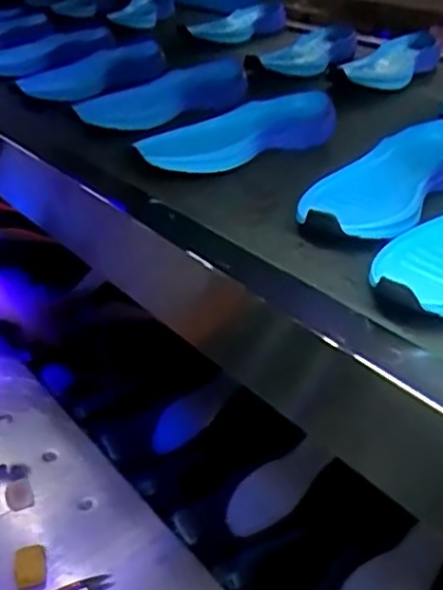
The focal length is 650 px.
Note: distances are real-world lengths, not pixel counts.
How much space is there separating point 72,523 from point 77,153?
475 millimetres

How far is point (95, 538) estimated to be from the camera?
815mm

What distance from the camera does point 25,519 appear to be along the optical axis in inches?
33.14

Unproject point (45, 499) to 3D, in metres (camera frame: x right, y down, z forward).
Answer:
(-0.238, 0.275, 0.868)

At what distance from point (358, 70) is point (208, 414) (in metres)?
0.581

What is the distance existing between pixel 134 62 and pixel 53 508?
2.217 feet

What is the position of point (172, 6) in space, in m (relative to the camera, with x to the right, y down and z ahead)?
(-0.110, -0.650, 1.483)

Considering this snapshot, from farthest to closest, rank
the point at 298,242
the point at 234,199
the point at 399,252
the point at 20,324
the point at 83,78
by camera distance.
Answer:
the point at 20,324, the point at 83,78, the point at 234,199, the point at 298,242, the point at 399,252

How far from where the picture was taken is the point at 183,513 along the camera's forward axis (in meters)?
0.901

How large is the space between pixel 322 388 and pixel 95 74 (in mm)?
654

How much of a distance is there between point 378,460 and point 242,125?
49.6 centimetres

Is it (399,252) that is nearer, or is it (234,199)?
(399,252)

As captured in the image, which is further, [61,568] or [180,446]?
[180,446]

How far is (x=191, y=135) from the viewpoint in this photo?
0.726 meters

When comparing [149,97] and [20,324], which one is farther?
[20,324]

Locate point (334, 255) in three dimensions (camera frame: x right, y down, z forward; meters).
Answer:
(0.092, -0.033, 0.532)

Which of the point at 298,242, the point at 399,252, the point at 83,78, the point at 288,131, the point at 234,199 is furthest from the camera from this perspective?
the point at 83,78

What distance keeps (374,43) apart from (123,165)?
0.668 m

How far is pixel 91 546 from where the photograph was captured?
80.1 cm

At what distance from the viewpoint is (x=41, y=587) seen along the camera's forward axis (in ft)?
2.449

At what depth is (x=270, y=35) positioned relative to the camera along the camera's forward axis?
1.340 m

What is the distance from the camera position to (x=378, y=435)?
0.901m

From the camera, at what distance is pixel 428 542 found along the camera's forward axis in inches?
29.93
